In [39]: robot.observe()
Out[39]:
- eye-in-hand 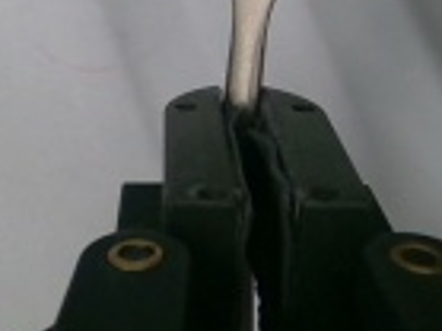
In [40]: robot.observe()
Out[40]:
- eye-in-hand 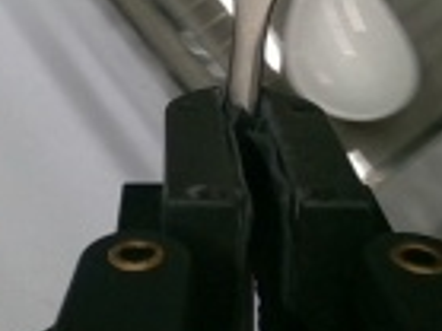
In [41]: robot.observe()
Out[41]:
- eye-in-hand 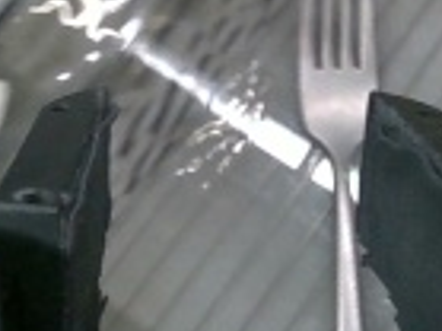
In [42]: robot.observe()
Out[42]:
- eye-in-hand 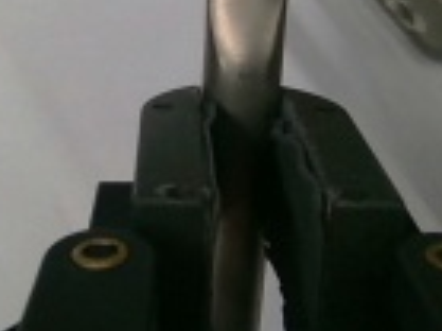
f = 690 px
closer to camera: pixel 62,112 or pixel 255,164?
Pixel 255,164.

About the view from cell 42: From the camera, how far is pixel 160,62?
205 millimetres.

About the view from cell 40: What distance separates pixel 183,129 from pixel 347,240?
28 millimetres.

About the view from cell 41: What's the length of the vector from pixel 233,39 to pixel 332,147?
44 millimetres.

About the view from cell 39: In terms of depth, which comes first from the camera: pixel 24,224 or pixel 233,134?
Pixel 233,134.

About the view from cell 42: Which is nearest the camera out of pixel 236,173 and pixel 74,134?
Pixel 236,173.

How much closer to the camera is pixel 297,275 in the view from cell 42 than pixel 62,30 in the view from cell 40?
168 millimetres.

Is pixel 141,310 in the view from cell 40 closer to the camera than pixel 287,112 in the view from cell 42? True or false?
True.

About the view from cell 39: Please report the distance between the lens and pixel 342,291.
75 millimetres.

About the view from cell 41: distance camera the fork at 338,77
214 millimetres.

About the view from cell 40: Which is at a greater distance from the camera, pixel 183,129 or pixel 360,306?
Pixel 183,129.

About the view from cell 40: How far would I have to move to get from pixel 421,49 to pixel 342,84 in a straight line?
39 millimetres.

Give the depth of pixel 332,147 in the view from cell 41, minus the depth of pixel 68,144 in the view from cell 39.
62 millimetres.

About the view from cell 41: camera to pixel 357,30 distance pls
214 millimetres.

